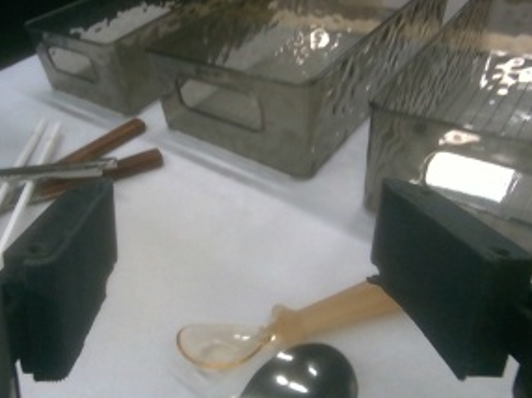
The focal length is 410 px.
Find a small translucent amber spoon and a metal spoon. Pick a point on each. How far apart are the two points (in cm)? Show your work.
Small translucent amber spoon: at (218, 346), depth ≈ 20.5 cm
Metal spoon: at (307, 372), depth ≈ 16.4 cm
Offset in the image plane ≈ 3.6 cm
Depth offset = 20.5 - 16.4 = 4.1 cm
Total distance = √(offset in the image plane² + depth offset²) = √(3.6² + 4.1²) = 5.5 cm
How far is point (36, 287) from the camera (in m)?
0.066
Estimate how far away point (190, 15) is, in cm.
40.4
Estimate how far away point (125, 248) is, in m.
0.266
